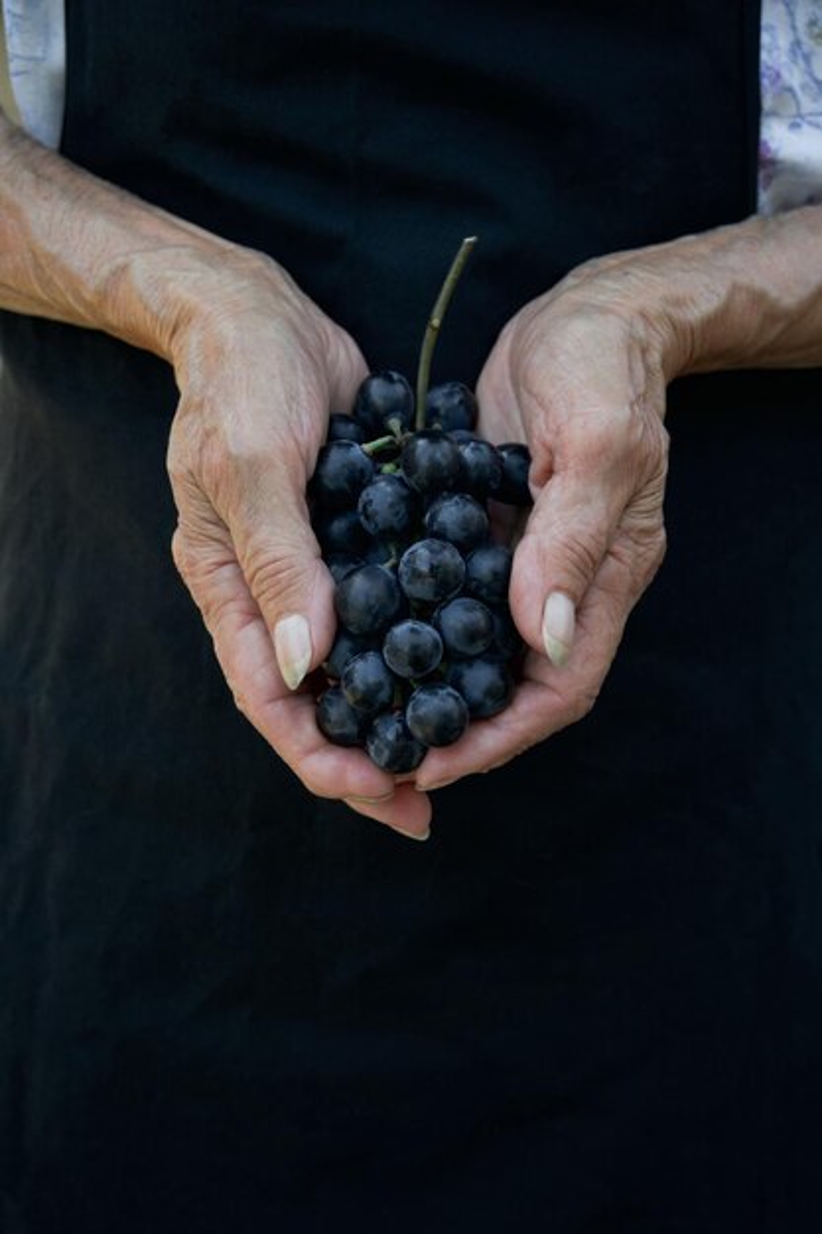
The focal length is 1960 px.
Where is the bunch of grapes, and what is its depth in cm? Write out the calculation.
Position in the image: (416, 564)
Edges: (412, 769), (468, 241)
Size in the image = sqrt((468 - 412)^2 + (769 - 241)^2) = 531 px
Real size ≈ 17.5 cm
Depth = focal length * real size / size in the image = 1960 * 17.5 / 531 = 64.6 cm
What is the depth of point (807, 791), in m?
0.81
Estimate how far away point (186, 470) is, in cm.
67.4
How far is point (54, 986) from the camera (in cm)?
80.8
